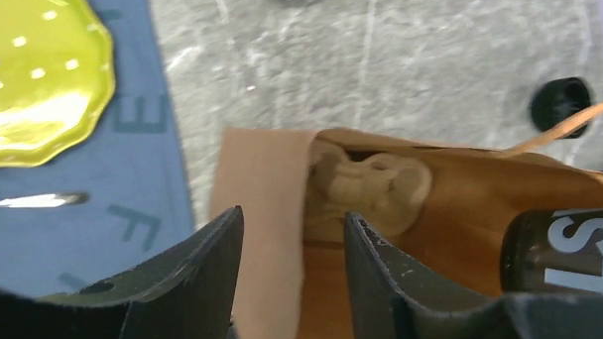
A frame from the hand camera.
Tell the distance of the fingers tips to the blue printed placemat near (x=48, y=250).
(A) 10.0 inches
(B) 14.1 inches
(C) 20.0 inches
B
